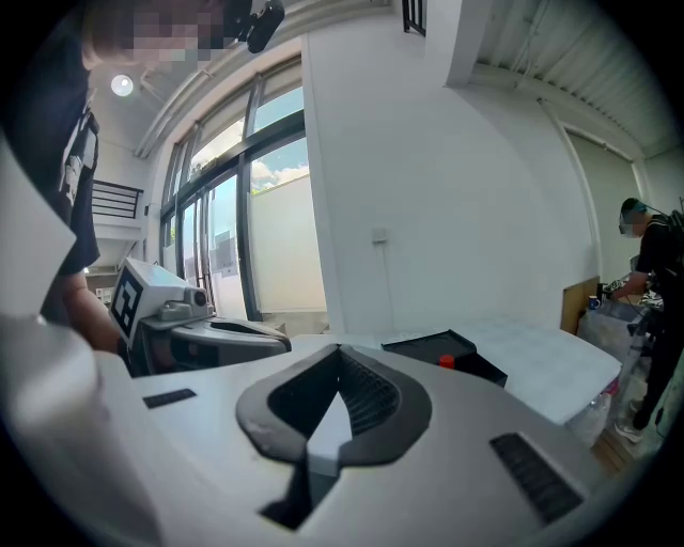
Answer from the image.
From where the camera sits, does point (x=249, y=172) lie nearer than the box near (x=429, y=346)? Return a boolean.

False

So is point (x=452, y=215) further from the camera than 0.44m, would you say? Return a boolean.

True

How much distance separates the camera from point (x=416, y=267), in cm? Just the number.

88.1

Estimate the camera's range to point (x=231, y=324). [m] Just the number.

0.161

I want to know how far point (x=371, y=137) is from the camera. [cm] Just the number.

91.0

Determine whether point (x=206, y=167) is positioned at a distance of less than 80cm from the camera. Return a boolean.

False

